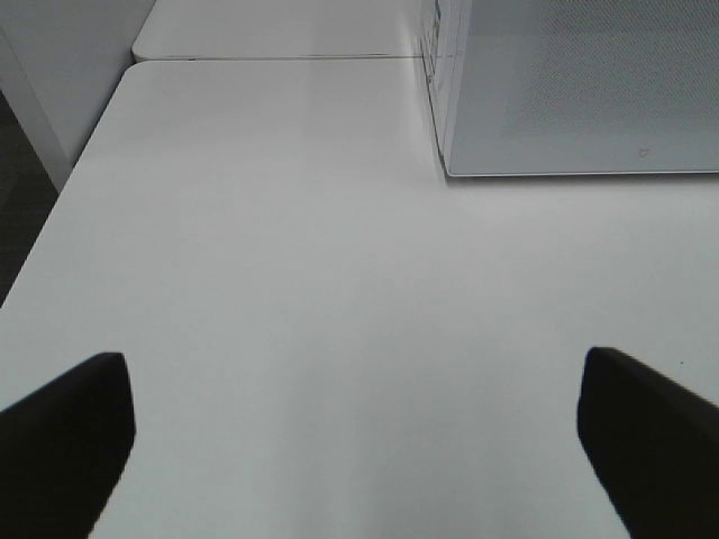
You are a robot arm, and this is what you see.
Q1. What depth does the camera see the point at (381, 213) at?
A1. 0.486 metres

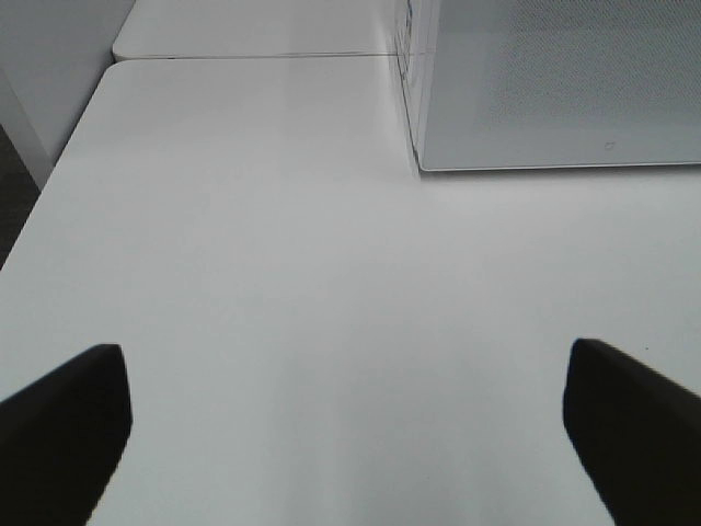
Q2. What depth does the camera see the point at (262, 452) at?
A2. 0.336 metres

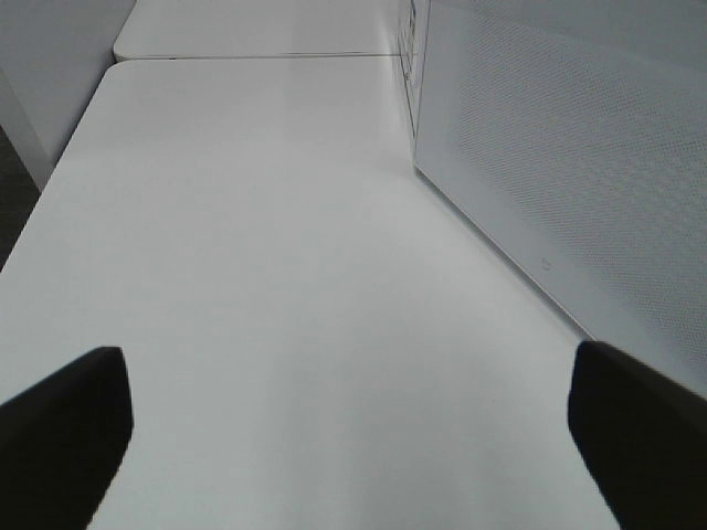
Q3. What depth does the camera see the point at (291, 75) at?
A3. 0.640 metres

